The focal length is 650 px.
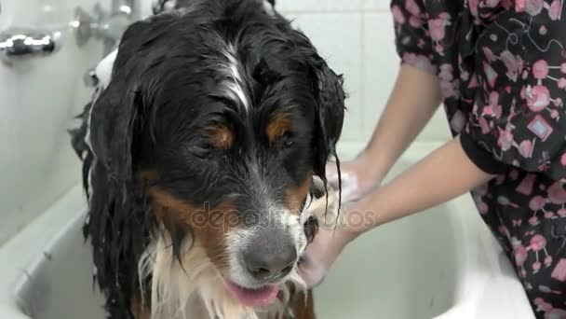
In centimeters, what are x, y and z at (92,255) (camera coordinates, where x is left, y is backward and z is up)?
(34, -117, -17)

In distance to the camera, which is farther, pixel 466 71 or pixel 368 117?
pixel 368 117

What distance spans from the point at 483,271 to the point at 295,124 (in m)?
0.39

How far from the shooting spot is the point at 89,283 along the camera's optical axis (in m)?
1.26

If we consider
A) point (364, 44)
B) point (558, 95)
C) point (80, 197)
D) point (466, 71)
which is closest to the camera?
point (558, 95)

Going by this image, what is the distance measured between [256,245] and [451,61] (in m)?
0.52

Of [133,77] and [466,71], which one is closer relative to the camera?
[133,77]

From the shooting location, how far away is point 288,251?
2.75ft

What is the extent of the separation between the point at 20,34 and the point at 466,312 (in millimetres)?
803

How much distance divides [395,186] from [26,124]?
680mm

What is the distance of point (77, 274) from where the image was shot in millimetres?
1228

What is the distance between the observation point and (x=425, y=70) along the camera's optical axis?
1.26 metres

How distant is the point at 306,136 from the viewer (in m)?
0.94

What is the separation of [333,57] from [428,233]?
1.89 ft

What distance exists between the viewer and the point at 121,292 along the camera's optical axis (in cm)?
107

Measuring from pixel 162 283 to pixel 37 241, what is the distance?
0.28m

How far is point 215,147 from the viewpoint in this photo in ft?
2.85

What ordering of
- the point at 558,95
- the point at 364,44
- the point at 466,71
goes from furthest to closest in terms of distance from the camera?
1. the point at 364,44
2. the point at 466,71
3. the point at 558,95

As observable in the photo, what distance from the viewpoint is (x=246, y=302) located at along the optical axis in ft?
3.22

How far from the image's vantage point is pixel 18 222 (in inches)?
47.3

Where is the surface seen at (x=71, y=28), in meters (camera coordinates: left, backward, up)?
(0.43, -1.34, 0.27)

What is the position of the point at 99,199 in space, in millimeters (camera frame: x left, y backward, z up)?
(283, -1006, -61)

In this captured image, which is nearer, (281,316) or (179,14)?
(179,14)
